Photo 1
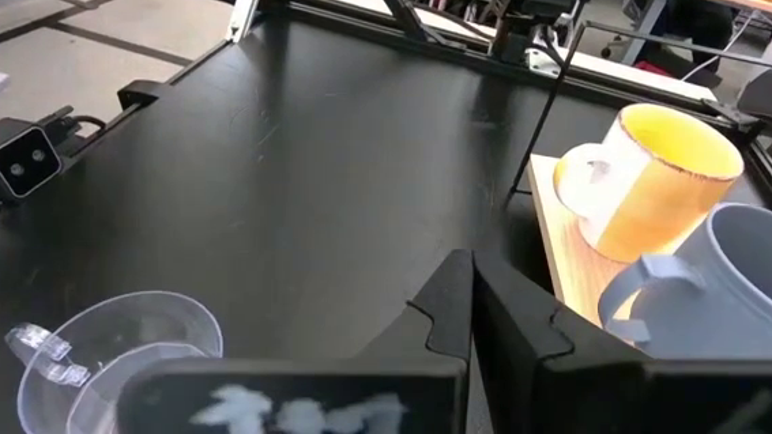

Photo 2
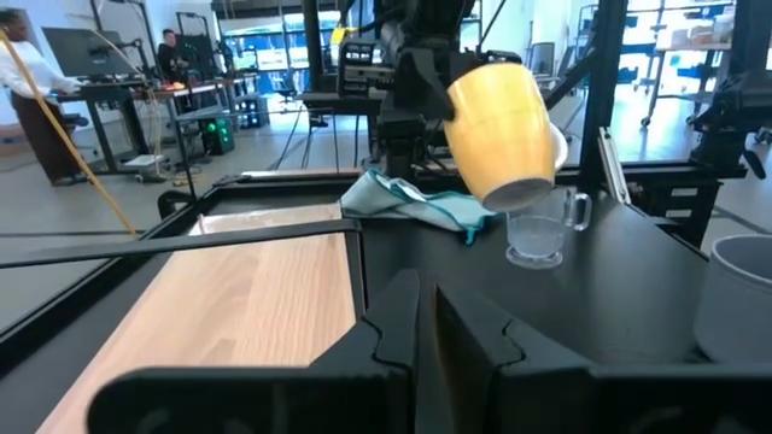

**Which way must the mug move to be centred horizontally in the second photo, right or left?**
left

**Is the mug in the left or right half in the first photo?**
right

